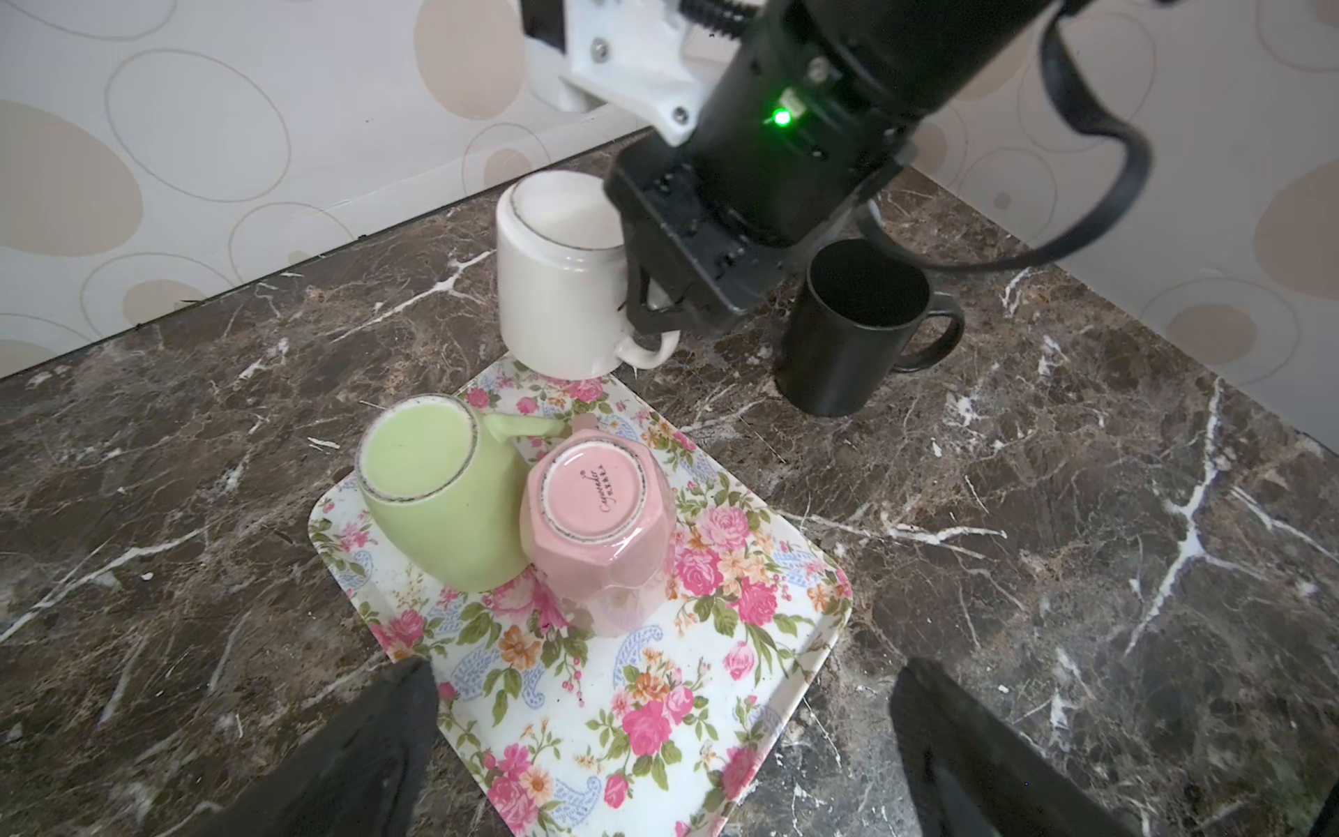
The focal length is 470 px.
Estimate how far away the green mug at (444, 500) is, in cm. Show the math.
Actual size ≈ 8.4 cm
Opposite edges: (425, 570), (471, 407)
Size in the image = √((471 - 425)² + (570 - 407)²) = 169 px
Distance = focal length · actual size / size in the image = 470 · 8.4 / 169 = 23.4 cm
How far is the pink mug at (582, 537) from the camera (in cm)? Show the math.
Actual size ≈ 6.7 cm
Opposite edges: (537, 567), (667, 483)
Size in the image = √((667 - 537)² + (567 - 483)²) = 155 px
Distance = focal length · actual size / size in the image = 470 · 6.7 / 155 = 20.3 cm
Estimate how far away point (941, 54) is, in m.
0.11
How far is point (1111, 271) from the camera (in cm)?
47.6
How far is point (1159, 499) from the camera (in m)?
0.34
